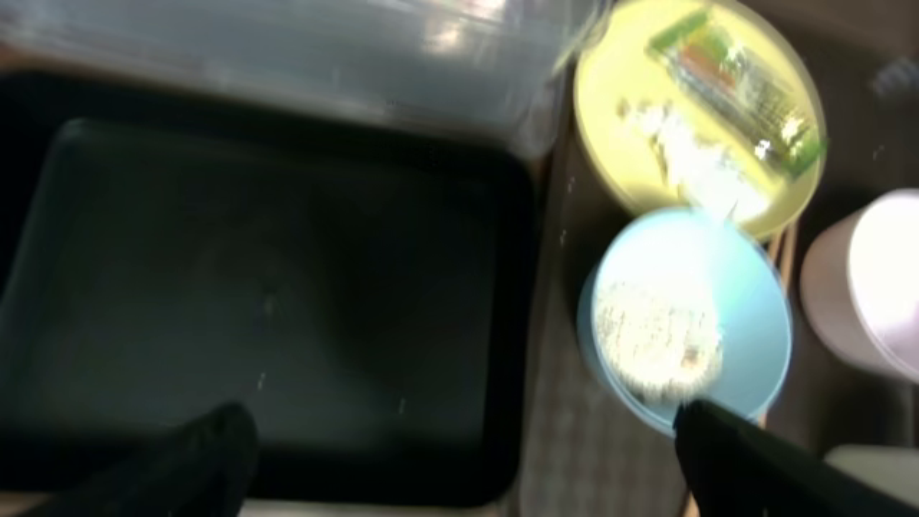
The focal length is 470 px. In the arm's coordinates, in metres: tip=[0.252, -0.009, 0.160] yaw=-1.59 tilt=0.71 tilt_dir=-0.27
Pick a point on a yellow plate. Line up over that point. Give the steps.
Yellow plate: pixel (621, 76)
Spot straight below the gripper: (396, 387)
Offset right in the picture ≈ 0.145 m
Offset up in the picture ≈ 0.209 m
Picture right, in the arm's axes = (cos(yaw), sin(yaw)) = (cos(-1.59), sin(-1.59)) = (-0.019, -1.000)
Picture up, in the arm's axes = (-sin(yaw), cos(yaw)) = (1.000, -0.019)
Move = offset right · picture right + offset up · picture up = 0.145 · (-0.019, -1.000) + 0.209 · (1.000, -0.019) = (0.206, -0.149) m
New position = tip + move = (0.252, -0.009) + (0.206, -0.149) = (0.458, -0.158) m
Length of the move = √(0.206² + (-0.149)²) = 0.254 m
Lined up to begin with (within 0.02 m)? 0.254 ≥ 0.02, so no
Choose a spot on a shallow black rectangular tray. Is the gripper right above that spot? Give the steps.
Shallow black rectangular tray: pixel (269, 259)
Spot straight below the gripper: (396, 387)
Offset right in the picture ≈ -0.073 m
Offset up in the picture ≈ 0.068 m
Picture right, in the arm's axes = (cos(yaw), sin(yaw)) = (cos(-1.59), sin(-1.59)) = (-0.019, -1.000)
Picture up, in the arm's axes = (-sin(yaw), cos(yaw)) = (1.000, -0.019)
Move = offset right · picture right + offset up · picture up = -0.073 · (-0.019, -1.000) + 0.068 · (1.000, -0.019) = (0.069, 0.072) m
New position = tip + move = (0.252, -0.009) + (0.069, 0.072) = (0.321, 0.063) m
Length of the move = √(0.069² + 0.072²) = 0.100 m
Lined up (within 0.02 m)? 0.100 ≥ 0.02, so no
